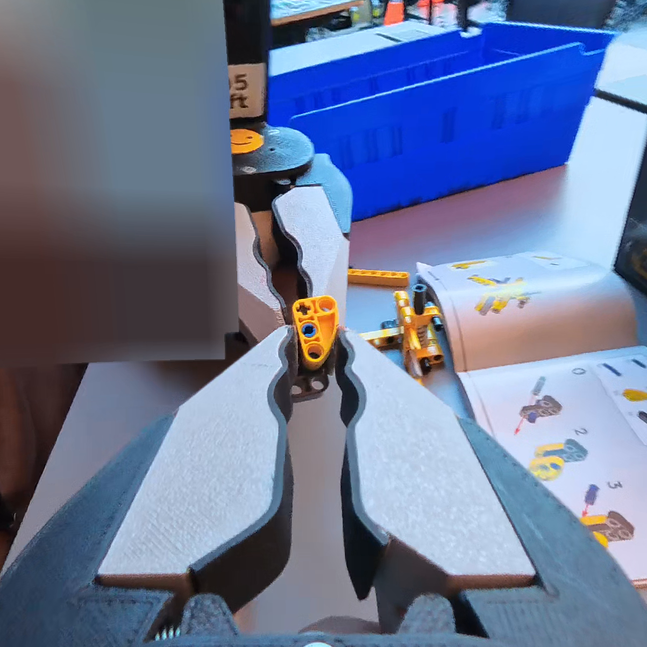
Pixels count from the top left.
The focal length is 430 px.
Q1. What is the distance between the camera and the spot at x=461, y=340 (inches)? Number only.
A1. 9.9

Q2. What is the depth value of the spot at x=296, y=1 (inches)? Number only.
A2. 107.9

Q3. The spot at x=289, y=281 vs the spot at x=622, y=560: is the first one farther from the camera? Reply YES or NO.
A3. YES

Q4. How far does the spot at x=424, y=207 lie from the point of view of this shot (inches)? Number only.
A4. 17.2

